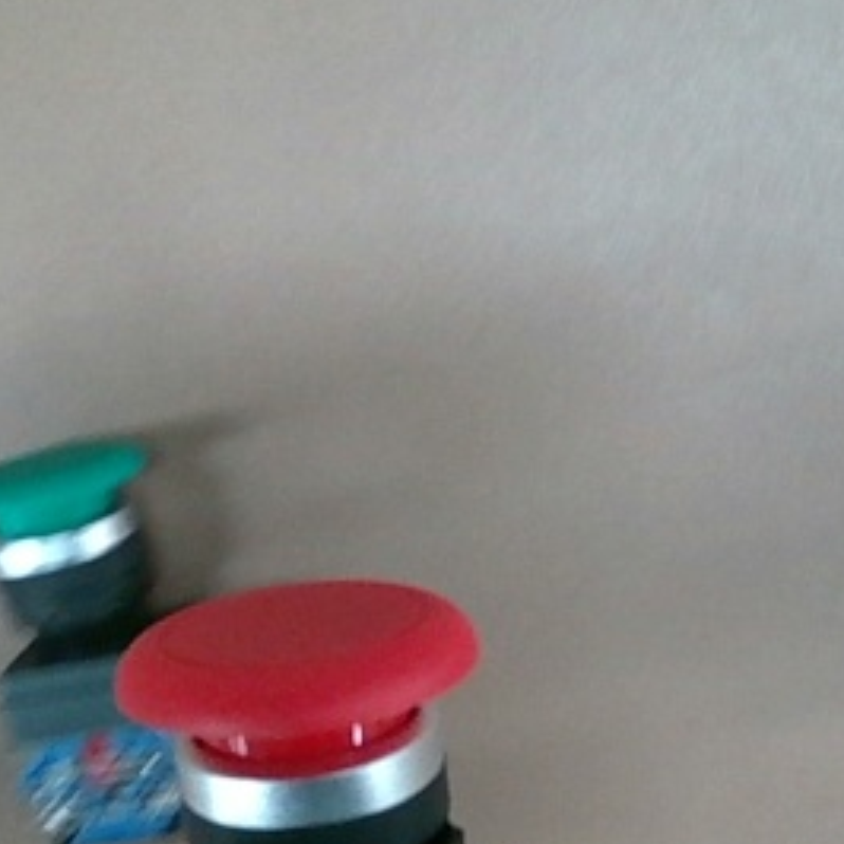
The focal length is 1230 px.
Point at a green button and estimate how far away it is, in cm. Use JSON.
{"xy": [65, 487], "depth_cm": 22.8}
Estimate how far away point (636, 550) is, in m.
0.252
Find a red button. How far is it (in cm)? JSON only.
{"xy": [299, 680], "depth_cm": 13.3}
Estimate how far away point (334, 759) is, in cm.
13.4
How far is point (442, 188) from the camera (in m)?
0.238
